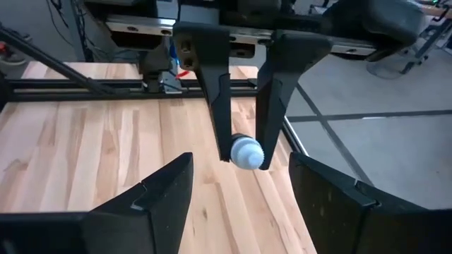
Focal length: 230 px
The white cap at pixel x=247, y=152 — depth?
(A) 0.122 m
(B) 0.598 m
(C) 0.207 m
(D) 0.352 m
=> A
